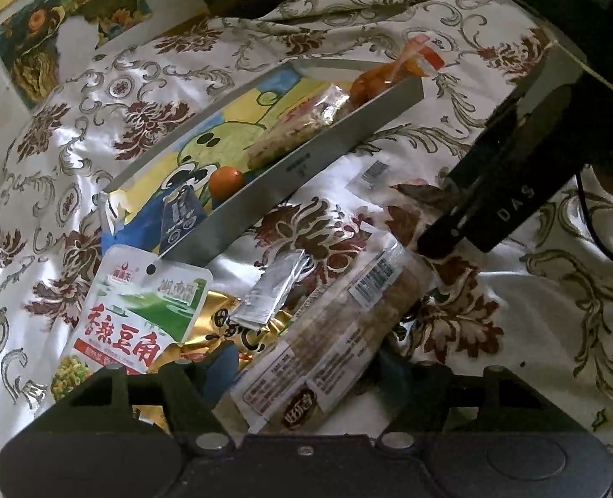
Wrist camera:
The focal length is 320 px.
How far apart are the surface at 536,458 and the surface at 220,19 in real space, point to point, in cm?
I get 98.6 centimeters.

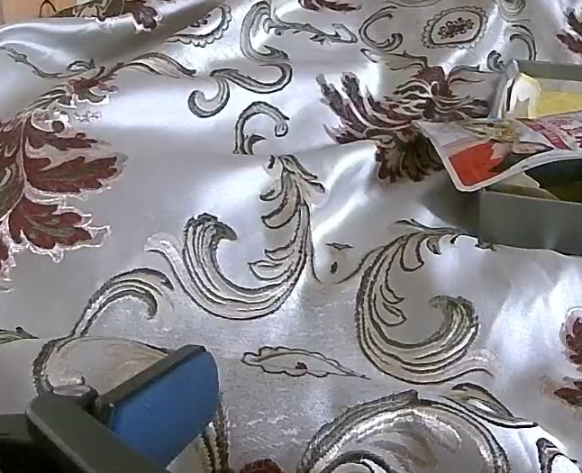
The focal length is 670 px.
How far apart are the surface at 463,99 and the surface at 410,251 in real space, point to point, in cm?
I get 24.8 centimeters.

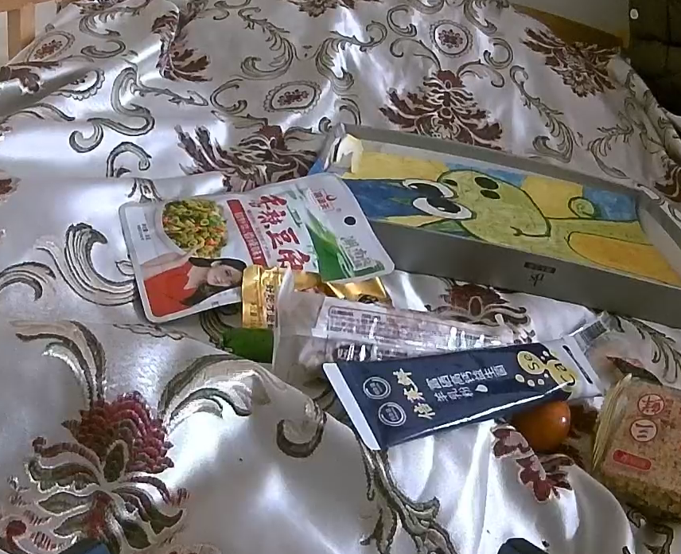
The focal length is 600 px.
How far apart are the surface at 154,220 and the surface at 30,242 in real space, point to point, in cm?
I get 8.8 centimeters.

